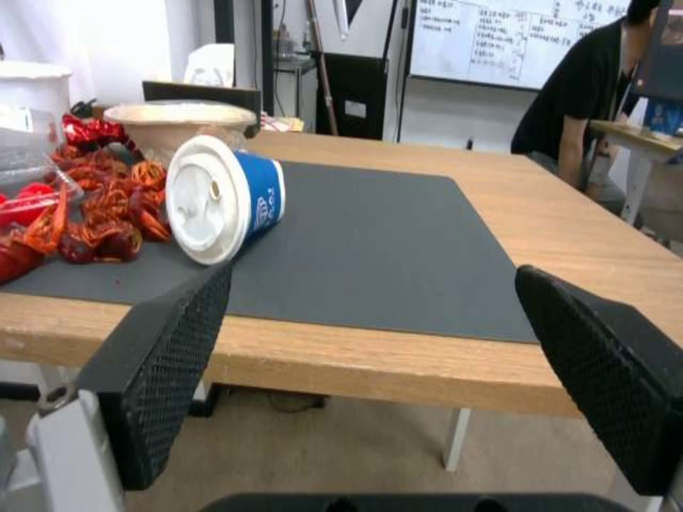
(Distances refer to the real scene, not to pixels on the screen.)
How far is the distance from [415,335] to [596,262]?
25.7 centimetres

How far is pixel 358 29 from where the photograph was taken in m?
2.515

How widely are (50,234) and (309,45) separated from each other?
245.8 centimetres

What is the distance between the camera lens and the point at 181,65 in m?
0.824

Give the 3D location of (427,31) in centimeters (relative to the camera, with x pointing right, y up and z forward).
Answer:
(57.6, 114.4, 230.9)

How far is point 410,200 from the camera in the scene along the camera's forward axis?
50.5 centimetres

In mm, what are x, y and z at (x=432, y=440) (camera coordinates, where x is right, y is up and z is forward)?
(298, -457, 1145)

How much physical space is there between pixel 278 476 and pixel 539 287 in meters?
1.044

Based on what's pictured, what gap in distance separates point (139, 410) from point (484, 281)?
316 millimetres

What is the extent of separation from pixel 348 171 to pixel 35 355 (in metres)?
0.464

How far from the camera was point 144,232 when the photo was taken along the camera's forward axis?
346 millimetres

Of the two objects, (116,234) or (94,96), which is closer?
(116,234)

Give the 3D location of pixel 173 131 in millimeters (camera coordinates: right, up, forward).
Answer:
(-227, 128, 461)

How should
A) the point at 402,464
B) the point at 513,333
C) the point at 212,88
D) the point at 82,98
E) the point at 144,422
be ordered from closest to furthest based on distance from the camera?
the point at 144,422 < the point at 513,333 < the point at 212,88 < the point at 82,98 < the point at 402,464

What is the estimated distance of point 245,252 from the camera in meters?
0.347

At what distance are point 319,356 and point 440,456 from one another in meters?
1.016

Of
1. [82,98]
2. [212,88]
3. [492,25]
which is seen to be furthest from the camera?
[492,25]

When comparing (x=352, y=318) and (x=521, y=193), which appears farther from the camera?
(x=521, y=193)

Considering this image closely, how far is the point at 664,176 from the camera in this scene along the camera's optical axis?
1.099m

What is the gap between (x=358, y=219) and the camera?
0.438m

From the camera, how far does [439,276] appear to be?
0.334 meters

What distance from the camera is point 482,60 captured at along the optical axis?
2.343m
